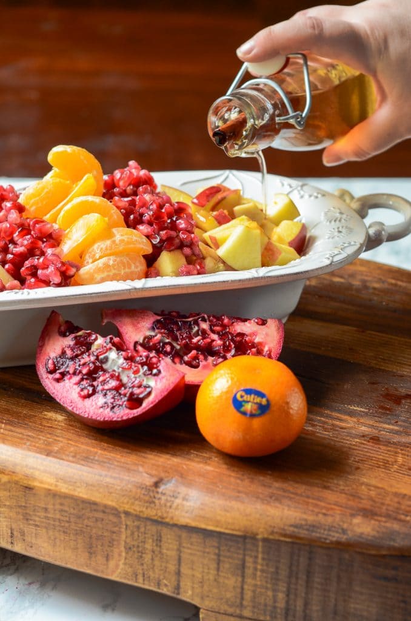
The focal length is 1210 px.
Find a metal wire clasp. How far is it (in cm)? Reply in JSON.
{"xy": [291, 113], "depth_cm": 74.6}
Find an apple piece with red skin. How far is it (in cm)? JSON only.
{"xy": [217, 199], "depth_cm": 78.0}
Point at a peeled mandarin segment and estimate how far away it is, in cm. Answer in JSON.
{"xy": [113, 269], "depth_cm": 67.1}
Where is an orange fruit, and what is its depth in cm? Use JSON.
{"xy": [250, 407], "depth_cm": 58.6}
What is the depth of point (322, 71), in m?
0.783
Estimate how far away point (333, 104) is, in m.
0.796
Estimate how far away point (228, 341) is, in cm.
65.9
